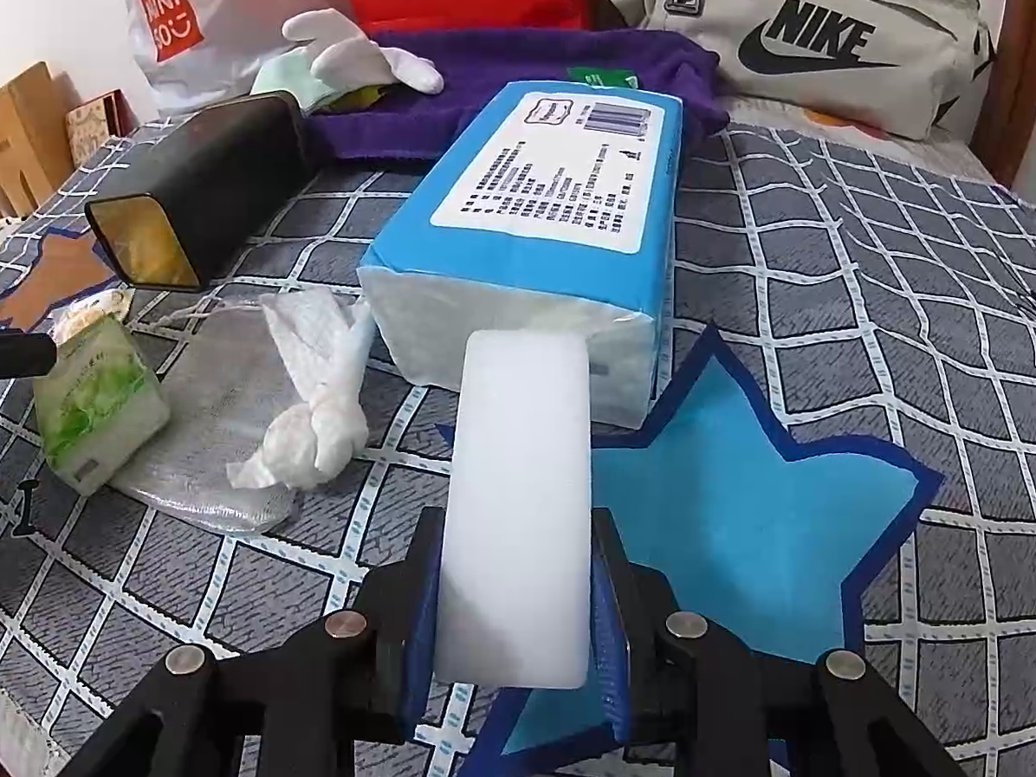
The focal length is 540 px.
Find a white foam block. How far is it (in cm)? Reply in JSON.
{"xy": [516, 539], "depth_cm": 8.6}
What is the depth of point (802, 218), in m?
0.234
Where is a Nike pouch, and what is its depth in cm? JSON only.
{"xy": [810, 22], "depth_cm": 30.5}
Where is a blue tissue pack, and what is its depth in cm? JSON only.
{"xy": [540, 222], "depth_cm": 15.3}
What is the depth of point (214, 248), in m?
0.239
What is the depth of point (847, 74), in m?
0.322
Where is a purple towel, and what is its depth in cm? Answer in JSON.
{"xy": [411, 124], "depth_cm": 26.7}
